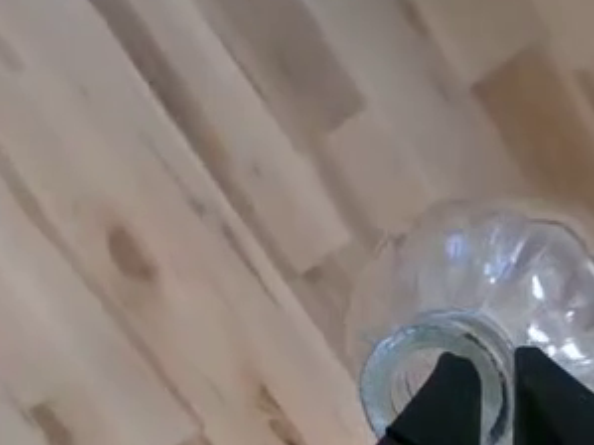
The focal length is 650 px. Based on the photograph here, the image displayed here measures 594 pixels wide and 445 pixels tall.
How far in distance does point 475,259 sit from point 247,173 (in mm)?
222

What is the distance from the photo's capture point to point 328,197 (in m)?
0.330

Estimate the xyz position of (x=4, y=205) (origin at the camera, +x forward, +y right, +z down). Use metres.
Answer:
(0.386, -0.153, -0.008)

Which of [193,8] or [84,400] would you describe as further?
[84,400]

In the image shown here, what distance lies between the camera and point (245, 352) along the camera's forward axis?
358mm

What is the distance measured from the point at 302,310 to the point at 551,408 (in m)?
0.272

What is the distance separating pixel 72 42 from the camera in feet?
1.175

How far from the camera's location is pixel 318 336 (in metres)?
0.344

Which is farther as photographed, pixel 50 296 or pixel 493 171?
pixel 50 296

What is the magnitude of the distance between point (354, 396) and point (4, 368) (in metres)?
0.205

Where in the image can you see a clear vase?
(549, 298)

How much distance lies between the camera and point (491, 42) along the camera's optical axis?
0.295 meters

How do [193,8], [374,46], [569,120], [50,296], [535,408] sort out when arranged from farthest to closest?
[50,296] > [193,8] > [374,46] > [569,120] > [535,408]

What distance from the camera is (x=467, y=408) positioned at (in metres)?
0.077

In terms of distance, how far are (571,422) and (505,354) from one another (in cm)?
3.4

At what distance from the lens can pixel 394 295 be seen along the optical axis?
0.449ft

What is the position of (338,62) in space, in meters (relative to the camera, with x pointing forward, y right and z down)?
(0.318, 0.022, -0.077)

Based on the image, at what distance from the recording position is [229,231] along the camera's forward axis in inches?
13.75
